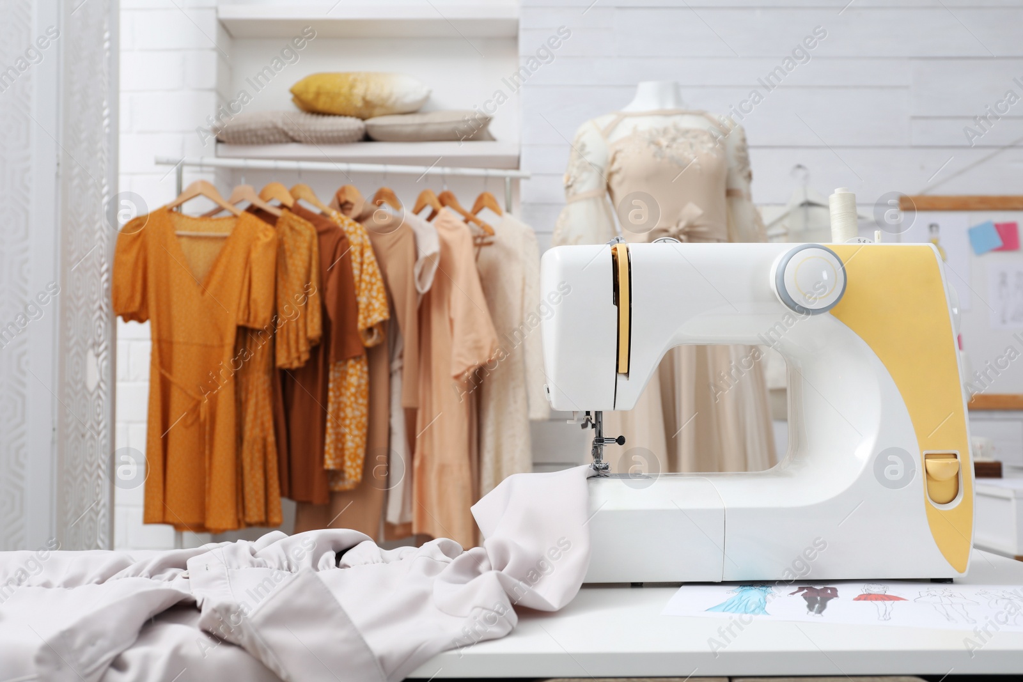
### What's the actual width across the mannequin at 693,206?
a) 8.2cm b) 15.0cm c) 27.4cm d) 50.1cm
d) 50.1cm

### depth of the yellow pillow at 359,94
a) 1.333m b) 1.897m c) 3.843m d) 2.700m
d) 2.700m

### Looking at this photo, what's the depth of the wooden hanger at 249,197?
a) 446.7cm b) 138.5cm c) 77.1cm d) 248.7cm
d) 248.7cm

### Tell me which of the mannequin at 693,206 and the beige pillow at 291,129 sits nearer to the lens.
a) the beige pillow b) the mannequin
b) the mannequin

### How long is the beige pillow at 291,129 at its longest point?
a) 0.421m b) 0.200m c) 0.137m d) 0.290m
a) 0.421m

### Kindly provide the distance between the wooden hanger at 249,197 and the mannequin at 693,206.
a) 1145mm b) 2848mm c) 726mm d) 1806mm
a) 1145mm

